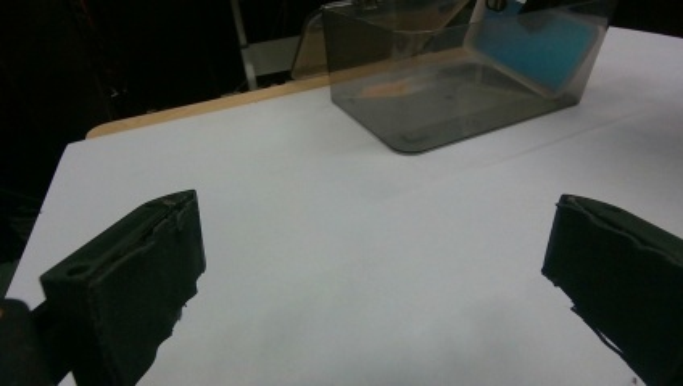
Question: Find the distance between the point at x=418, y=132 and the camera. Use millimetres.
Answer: 287 millimetres

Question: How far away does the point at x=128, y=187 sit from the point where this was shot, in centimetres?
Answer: 29.0 centimetres

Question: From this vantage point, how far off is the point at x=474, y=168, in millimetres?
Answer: 278 millimetres

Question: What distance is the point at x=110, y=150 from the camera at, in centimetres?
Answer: 34.5 centimetres

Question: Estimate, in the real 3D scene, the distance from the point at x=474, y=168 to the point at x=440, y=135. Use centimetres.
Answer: 4.1 centimetres

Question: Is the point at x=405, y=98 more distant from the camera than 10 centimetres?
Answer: yep

